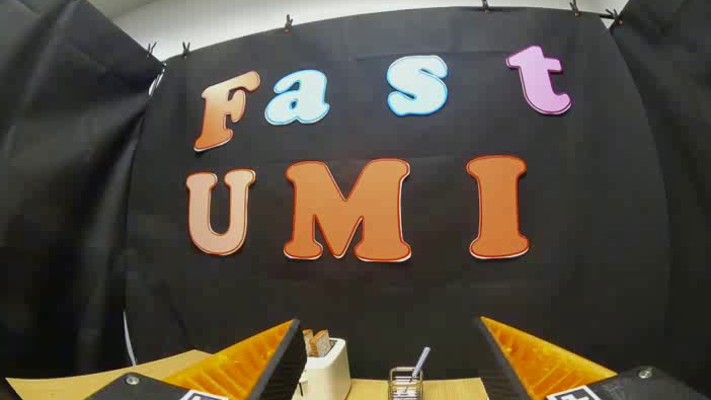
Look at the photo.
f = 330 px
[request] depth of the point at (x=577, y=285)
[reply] roughly 64.7 cm
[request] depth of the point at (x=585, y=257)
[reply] roughly 65.6 cm
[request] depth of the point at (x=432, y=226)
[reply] roughly 76.0 cm
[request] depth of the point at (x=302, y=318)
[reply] roughly 78.8 cm
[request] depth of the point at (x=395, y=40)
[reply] roughly 91.8 cm
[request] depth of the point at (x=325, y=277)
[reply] roughly 79.4 cm
